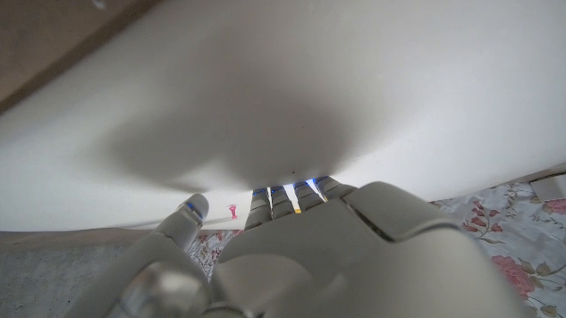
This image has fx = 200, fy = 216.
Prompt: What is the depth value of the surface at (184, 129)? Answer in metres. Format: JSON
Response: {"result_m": 0.071}

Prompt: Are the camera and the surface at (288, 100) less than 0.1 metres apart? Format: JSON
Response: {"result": true}

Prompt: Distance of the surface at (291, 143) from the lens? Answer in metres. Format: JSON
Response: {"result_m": 0.090}

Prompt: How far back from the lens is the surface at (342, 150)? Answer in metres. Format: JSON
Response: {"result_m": 0.103}

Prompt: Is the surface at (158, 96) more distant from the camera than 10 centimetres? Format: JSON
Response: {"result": false}

